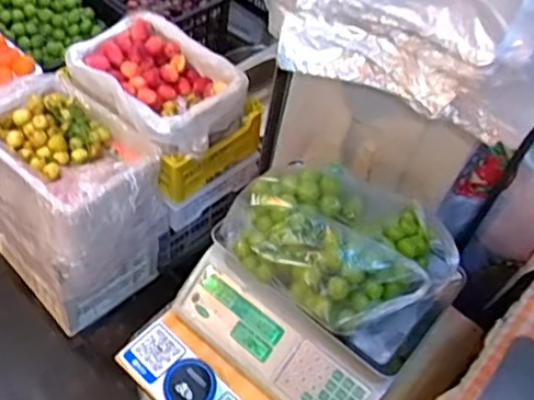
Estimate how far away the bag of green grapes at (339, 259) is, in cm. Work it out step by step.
Edge pixels: (255, 178), (421, 298)
Physical span ≈ 29.2 cm
Apparent span = √((421 - 255)² + (298 - 178)²) = 205 px
Focal length ≈ 640 px
Depth = focal length · physical span / apparent span = 640 · 29.2 / 205 = 91.2 cm
